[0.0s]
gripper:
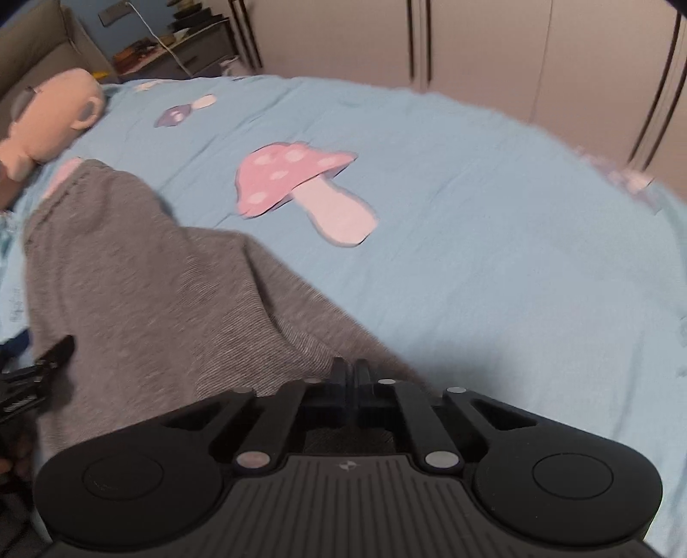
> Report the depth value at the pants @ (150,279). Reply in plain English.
Estimated at 21.1 centimeters.
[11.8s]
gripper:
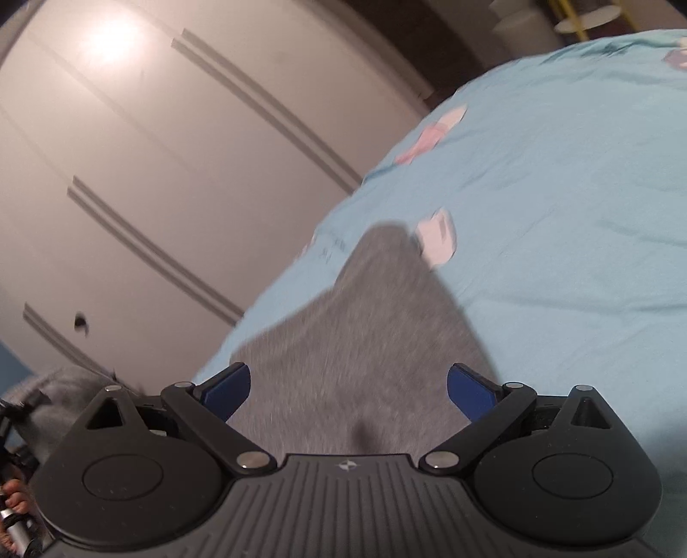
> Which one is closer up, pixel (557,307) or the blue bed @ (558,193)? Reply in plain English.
Pixel (557,307), by the look of it.
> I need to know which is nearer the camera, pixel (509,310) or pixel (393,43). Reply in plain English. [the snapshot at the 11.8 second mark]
It looks like pixel (509,310) is nearer.
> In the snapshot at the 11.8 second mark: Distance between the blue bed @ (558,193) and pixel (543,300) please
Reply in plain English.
About 9.1 centimeters, straight-line.
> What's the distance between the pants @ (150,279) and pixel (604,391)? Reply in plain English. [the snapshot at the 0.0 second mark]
Best guess: 32.6 centimeters.
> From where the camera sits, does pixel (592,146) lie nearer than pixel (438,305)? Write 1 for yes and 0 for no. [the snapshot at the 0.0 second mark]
0
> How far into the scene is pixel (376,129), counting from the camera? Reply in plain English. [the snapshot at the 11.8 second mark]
Looks like 130.0 centimeters.
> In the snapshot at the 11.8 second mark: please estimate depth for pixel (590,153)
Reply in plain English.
17.6 centimeters from the camera.
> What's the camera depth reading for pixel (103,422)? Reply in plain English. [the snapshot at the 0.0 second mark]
Around 16.2 centimeters.
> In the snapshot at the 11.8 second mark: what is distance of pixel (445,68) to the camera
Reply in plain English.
Somewhere near 225.2 centimeters.
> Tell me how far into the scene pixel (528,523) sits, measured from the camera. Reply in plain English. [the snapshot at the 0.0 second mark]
Estimated at 3.6 centimeters.
